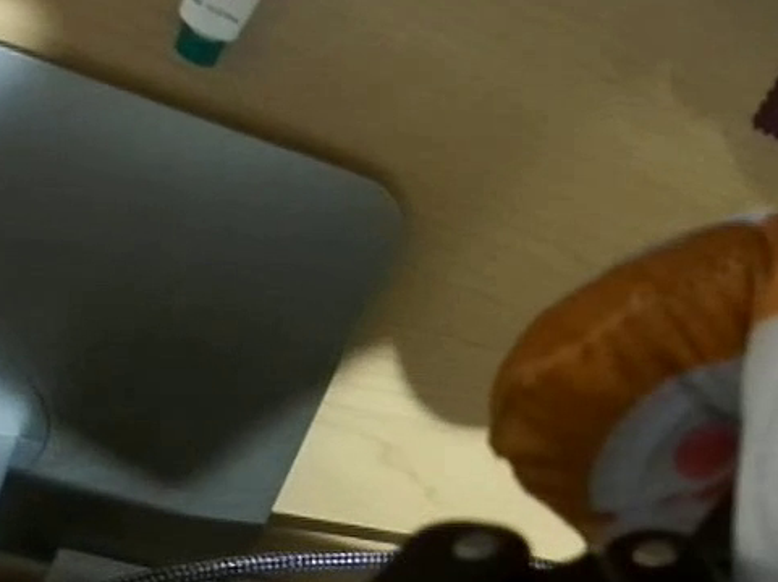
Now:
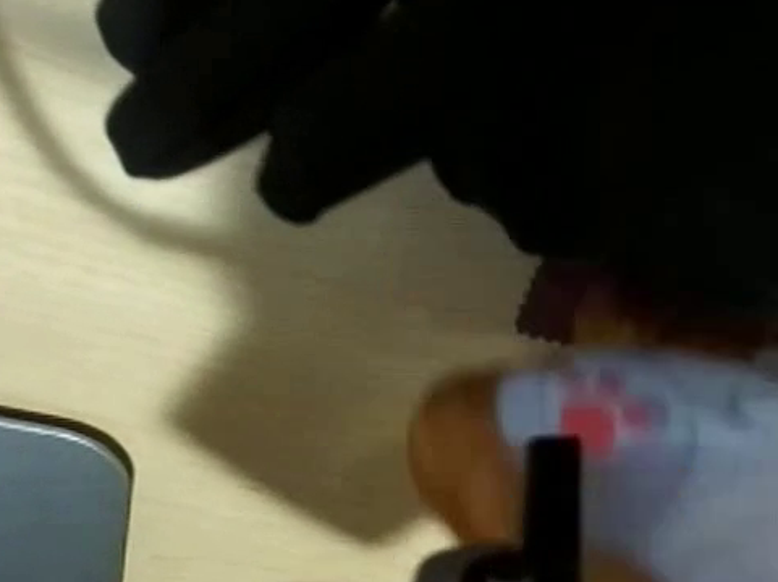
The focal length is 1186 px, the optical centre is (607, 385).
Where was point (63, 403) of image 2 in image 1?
[365, 153]
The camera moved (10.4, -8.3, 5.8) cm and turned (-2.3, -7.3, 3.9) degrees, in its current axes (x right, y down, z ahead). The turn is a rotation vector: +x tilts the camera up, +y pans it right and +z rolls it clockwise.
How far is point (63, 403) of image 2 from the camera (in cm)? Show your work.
In image 1: (365, 153)
Lens distortion: small
Without the rotation = (365, 153) rotated by (2.3, 7.3, -3.9) degrees = (501, 120)
Shift in x = 501 - 63 = 438 px
Pixels from centre = 501 - 607 = -106 px
Depth = (focal length × move right - pixels from centre × move ahead) / shift = (1186 × 10.4 - (-106) × 5.8) / 438 = (12334.4 - (-614.8)) / 438 = 12949.2 / 438 = 29.6 cm
